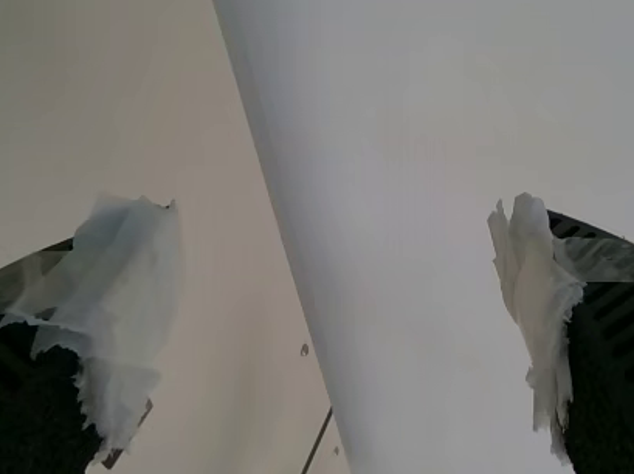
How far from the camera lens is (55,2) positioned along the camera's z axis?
0.318 m

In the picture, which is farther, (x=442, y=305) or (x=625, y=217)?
(x=442, y=305)

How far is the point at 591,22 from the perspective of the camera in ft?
1.211

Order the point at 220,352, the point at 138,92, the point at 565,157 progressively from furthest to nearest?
the point at 220,352
the point at 565,157
the point at 138,92

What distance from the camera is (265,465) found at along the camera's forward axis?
669mm

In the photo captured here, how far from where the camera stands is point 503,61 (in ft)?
1.361

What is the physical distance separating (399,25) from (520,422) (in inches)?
19.37

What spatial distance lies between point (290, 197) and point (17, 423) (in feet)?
1.722

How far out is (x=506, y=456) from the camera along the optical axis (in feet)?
2.511

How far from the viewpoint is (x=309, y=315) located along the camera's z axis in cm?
73.6

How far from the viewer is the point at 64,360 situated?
0.312 feet

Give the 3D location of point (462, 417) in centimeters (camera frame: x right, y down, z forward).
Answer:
(18.2, 22.4, 74.7)

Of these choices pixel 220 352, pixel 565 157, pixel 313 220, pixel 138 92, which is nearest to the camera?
pixel 138 92

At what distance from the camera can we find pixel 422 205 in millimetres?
543

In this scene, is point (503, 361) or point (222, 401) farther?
point (503, 361)

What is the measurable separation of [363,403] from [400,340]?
0.581 ft

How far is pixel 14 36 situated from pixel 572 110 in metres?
0.349

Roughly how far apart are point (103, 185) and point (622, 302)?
338 mm

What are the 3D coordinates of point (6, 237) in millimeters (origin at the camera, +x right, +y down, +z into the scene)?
(-157, 0, 325)

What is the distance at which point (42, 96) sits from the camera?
1.063 ft

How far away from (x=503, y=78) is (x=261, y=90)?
209mm

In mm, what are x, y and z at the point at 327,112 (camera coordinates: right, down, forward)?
(10, -107, 514)

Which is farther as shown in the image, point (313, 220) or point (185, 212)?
point (313, 220)
